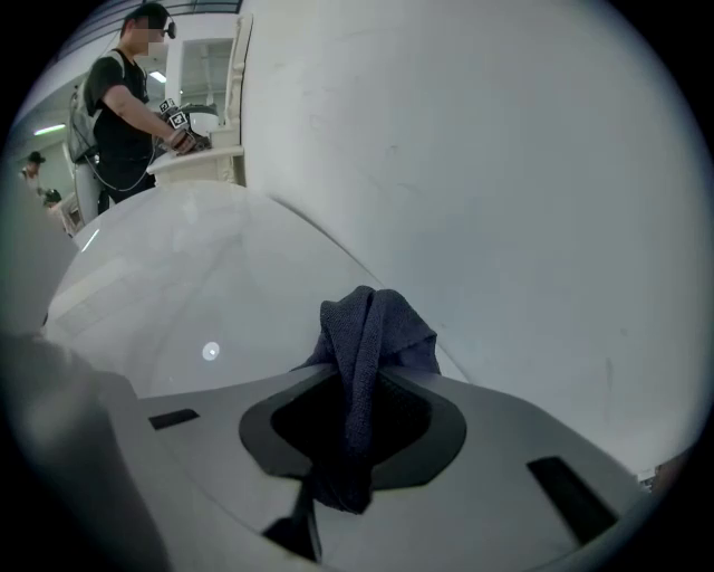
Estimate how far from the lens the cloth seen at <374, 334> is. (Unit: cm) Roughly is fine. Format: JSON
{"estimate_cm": 10}
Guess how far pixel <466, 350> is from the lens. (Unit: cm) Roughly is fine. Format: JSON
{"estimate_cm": 12}
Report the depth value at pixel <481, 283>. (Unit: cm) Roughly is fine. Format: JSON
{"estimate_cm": 10}
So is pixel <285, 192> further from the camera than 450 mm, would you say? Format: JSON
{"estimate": false}
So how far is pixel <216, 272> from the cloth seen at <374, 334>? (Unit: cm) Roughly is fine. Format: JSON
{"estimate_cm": 18}
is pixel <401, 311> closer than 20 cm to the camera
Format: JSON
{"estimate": true}
